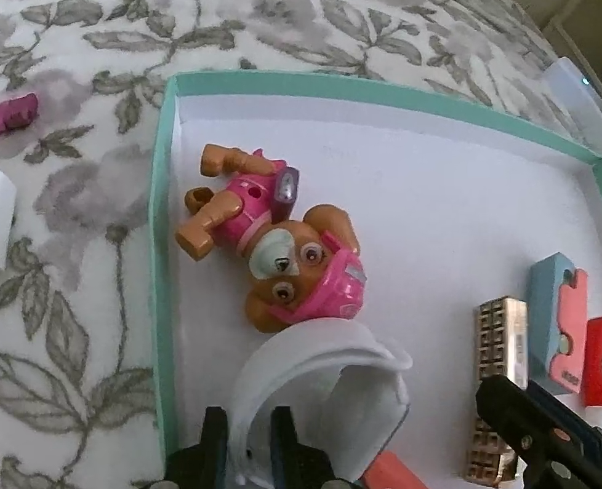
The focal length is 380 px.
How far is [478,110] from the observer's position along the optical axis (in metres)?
0.187

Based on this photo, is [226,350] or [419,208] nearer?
[226,350]

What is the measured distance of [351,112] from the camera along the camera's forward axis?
183 mm

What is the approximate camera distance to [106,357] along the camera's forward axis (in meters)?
0.126

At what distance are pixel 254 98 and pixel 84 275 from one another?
0.354 feet

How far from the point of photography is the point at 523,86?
27.2cm

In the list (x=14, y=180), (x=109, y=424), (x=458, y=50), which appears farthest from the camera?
(x=458, y=50)

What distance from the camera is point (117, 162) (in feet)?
0.519

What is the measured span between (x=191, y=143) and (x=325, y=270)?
0.094 metres

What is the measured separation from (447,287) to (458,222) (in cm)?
3.7

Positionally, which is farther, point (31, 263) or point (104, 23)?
point (104, 23)

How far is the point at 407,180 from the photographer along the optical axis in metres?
0.184

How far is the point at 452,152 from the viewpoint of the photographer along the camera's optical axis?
0.661 feet

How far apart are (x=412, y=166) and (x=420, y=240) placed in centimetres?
4.1

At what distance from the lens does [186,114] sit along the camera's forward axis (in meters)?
0.164

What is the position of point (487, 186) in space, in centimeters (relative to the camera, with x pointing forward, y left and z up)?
(20.0, -10.8, 3.8)

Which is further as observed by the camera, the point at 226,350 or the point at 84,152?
the point at 84,152

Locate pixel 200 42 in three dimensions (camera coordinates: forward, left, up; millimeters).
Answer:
(200, 53, 125)

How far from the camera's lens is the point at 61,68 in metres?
0.174

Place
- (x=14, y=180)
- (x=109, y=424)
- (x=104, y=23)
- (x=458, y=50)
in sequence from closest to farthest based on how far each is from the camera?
(x=109, y=424)
(x=14, y=180)
(x=104, y=23)
(x=458, y=50)

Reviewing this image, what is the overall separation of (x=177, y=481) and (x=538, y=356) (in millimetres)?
163

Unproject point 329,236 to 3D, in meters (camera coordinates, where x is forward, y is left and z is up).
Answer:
(0.122, -0.009, 0.003)

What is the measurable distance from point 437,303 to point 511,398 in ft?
0.183
